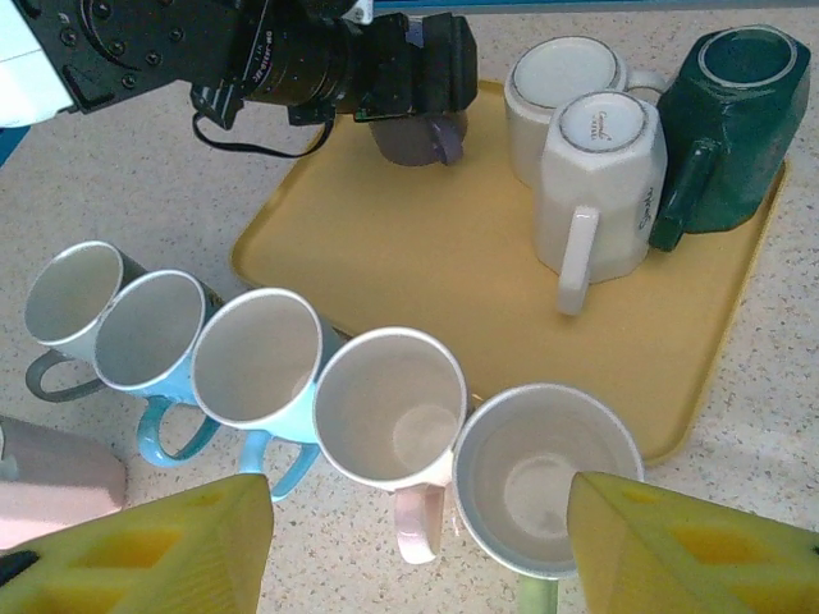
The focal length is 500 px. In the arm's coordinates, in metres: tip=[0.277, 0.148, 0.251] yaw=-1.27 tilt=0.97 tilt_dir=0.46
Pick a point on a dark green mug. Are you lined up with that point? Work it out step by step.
Dark green mug: at (736, 115)
Going straight down, the gripper lands at: (496, 543)
Gap right in the image ≈ 0.150 m
Gap up in the image ≈ 0.208 m
Image right, in the arm's axes = (cos(yaw), sin(yaw)) = (cos(-1.27), sin(-1.27)) = (0.296, -0.955)
Image up, in the arm's axes = (-sin(yaw), cos(yaw)) = (0.955, 0.296)
Move = gap right * image right + gap up * image up = 0.150 * (0.296, -0.955) + 0.208 * (0.955, 0.296) = (0.243, -0.082) m
Target = tip + move = (0.277, 0.148) + (0.243, -0.082) = (0.520, 0.066) m
Length of the move = sqrt(0.243^2 + (-0.082)^2) = 0.256 m
Lined up (within 0.02 m)? 0.256 >= 0.02, so no
